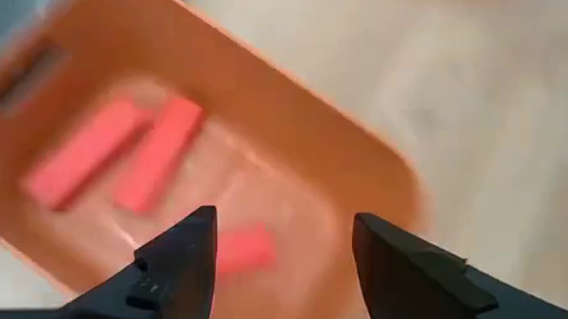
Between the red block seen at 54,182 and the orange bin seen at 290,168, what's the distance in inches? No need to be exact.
around 6 in
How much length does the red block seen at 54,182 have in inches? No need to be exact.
around 3 in
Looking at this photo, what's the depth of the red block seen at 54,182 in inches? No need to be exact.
around 9 in
